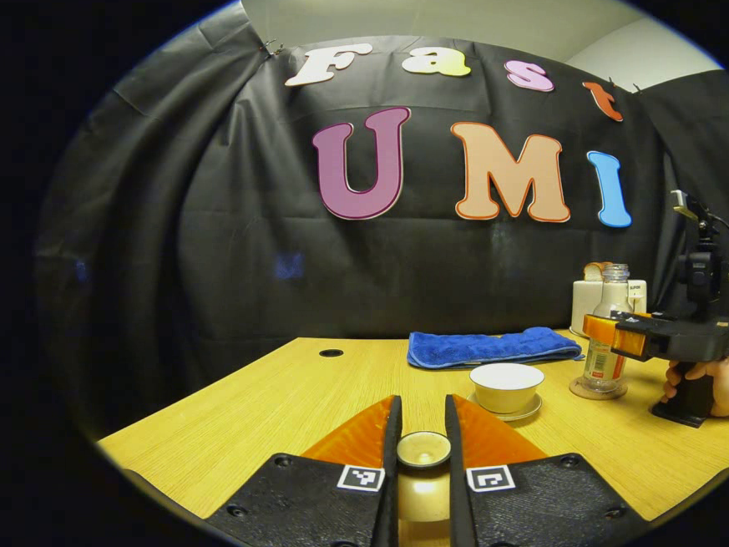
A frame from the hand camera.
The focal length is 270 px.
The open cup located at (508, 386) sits 22.3 cm from the camera.
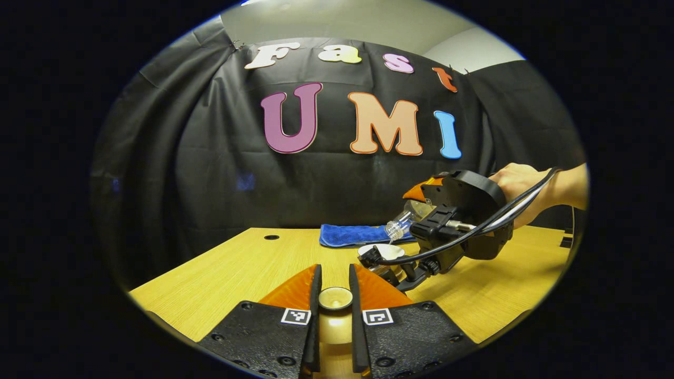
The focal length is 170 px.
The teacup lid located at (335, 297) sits 10.0 cm from the camera.
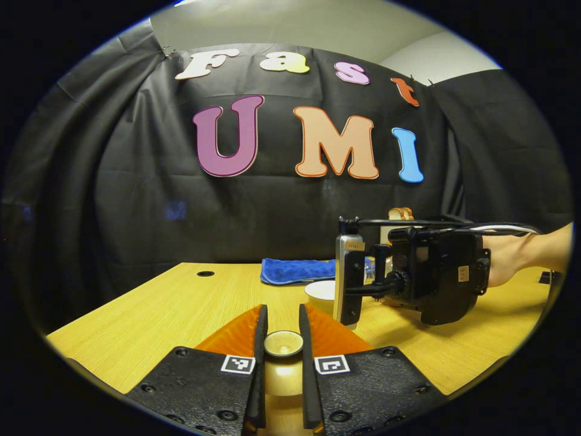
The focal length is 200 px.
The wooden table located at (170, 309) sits 26.3 cm from the camera.
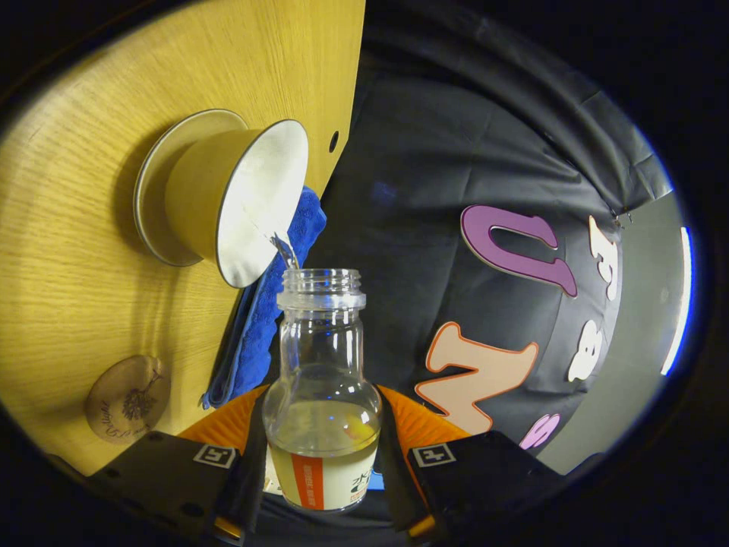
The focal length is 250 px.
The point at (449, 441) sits 7.2 cm from the camera.
